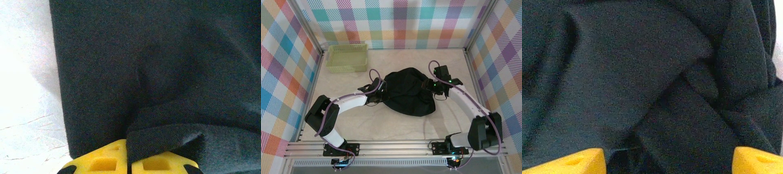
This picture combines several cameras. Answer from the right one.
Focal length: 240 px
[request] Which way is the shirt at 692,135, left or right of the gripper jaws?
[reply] For the shirt at 692,135, it's right.
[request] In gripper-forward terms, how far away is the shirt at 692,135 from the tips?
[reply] 1.4 in.
